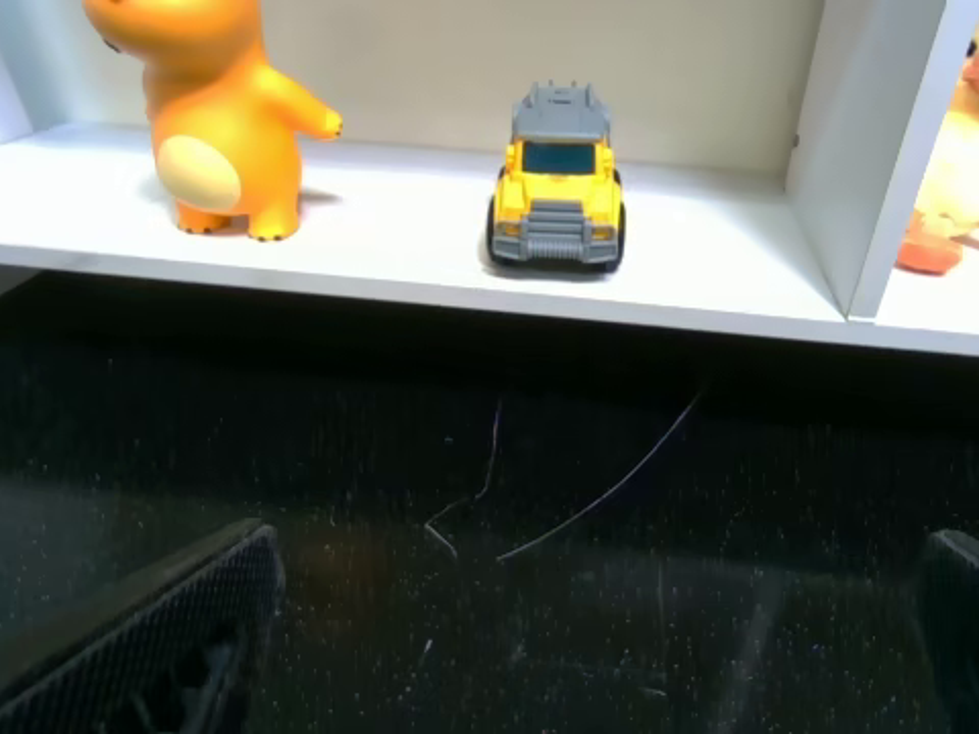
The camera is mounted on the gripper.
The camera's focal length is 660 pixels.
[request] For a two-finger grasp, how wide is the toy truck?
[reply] 5.4 cm
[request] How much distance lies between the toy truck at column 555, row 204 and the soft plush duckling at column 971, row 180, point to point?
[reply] 21.7 cm
